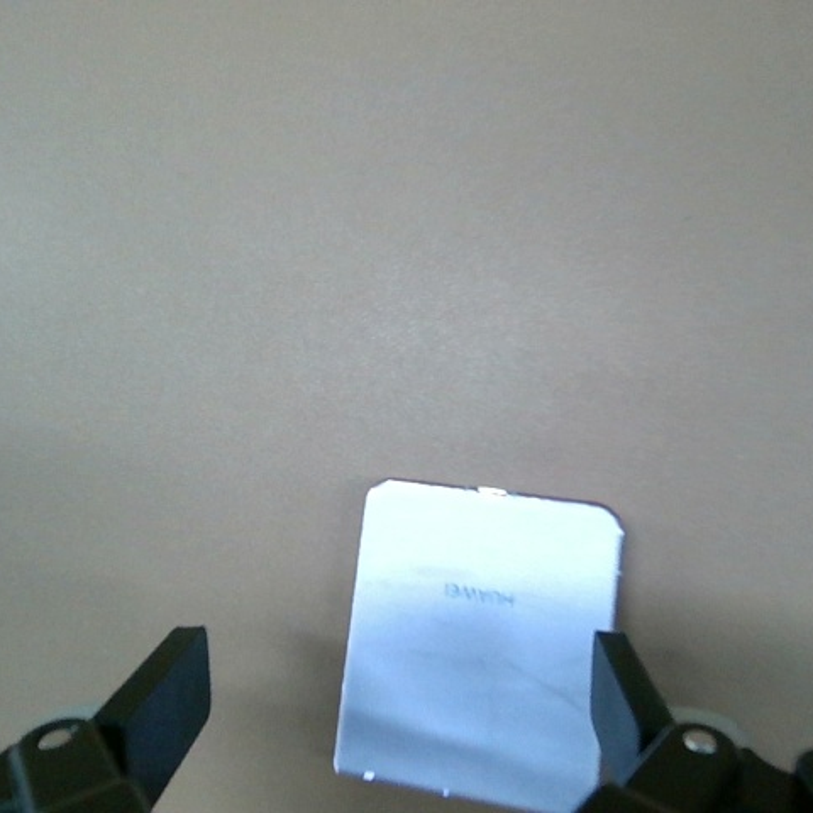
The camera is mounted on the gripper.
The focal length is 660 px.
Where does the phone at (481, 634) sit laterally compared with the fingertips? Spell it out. Right: twenty millimetres
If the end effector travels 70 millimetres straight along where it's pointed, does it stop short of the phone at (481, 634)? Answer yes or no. No
